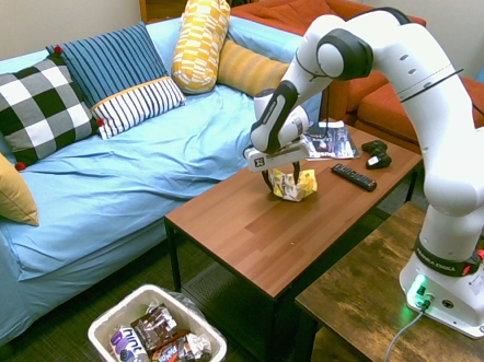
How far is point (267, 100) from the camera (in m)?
1.232
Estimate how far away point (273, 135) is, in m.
1.134
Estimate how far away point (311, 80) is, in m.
1.014
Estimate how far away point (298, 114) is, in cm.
120.4
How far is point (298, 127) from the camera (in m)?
1.202
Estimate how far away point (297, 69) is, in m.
1.022
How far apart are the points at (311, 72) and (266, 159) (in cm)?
42.0
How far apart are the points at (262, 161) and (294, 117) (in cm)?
21.9
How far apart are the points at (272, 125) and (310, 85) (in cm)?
15.5
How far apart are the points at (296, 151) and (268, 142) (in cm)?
22.8
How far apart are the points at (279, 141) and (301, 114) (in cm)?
11.3
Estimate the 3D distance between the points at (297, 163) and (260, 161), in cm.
12.5
